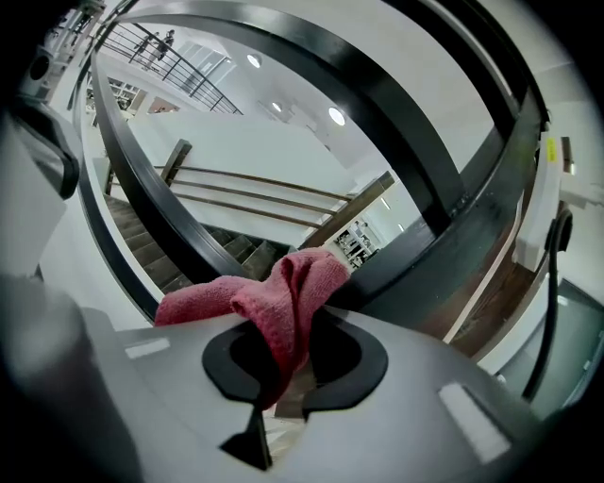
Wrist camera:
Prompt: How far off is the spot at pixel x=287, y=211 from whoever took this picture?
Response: 1.41 m

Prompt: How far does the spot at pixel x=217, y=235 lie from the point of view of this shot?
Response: 1.29 m

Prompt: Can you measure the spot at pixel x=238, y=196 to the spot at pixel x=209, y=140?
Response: 0.78 m

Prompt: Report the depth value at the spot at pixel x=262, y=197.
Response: 1.38 m

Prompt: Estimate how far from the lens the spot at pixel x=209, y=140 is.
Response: 1.28 m

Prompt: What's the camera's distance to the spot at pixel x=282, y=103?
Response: 4.54 m

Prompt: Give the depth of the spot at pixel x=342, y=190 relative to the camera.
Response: 1.34 m

